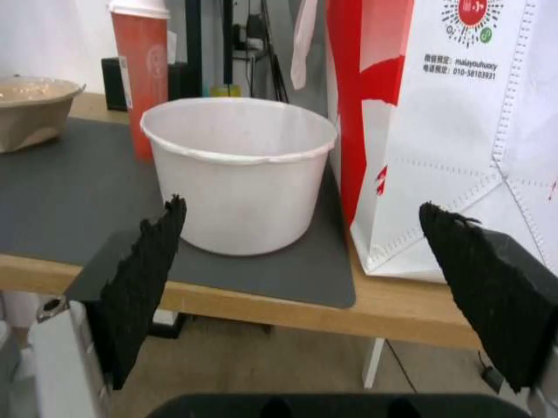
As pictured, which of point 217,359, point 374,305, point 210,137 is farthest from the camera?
point 217,359

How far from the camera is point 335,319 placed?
10.89 inches

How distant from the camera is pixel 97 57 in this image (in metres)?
0.856

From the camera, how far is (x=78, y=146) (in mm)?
534

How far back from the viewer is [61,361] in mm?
62

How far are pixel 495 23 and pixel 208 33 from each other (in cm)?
124.5

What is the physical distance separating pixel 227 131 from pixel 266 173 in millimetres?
196

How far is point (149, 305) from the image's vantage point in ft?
0.320

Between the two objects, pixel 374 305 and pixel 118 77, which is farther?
pixel 118 77

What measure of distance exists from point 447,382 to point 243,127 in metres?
1.262

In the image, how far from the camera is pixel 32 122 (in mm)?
472

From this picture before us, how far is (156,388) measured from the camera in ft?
3.426

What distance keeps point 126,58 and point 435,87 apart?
0.424 meters

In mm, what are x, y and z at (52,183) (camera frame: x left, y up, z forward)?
(343, 28, 424)

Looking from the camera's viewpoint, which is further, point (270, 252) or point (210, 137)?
point (210, 137)

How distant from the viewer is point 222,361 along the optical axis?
116.6cm

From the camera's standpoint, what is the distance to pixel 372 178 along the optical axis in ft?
0.885

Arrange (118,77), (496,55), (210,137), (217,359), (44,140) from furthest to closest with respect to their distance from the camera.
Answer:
(217,359) > (118,77) > (44,140) > (210,137) > (496,55)

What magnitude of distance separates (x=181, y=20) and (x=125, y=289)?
3.586 feet

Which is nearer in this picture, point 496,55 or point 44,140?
point 496,55

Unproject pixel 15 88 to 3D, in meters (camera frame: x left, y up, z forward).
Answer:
(0.496, 0.170, 0.530)

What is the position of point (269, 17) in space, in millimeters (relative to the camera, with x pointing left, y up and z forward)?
(94, 1372, 2689)

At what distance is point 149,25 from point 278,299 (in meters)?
0.362
